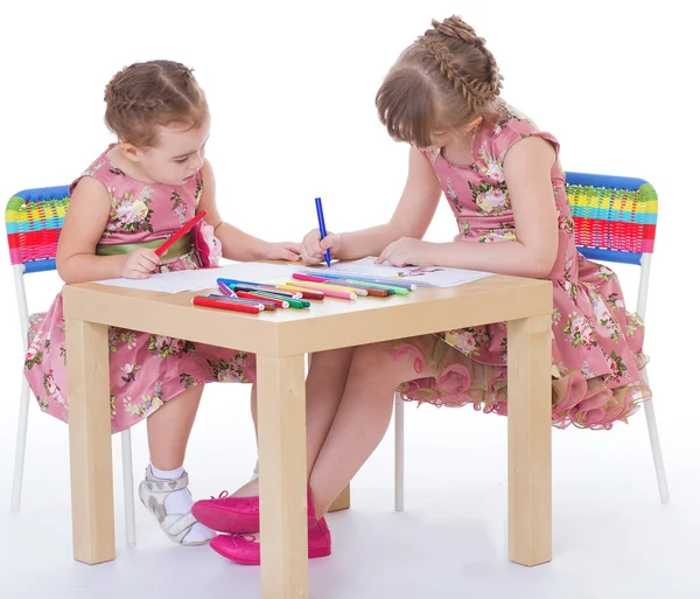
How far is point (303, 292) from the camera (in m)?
2.864
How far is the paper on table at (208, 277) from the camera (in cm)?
307.1
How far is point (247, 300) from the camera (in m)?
2.798
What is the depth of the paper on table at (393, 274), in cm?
306.6
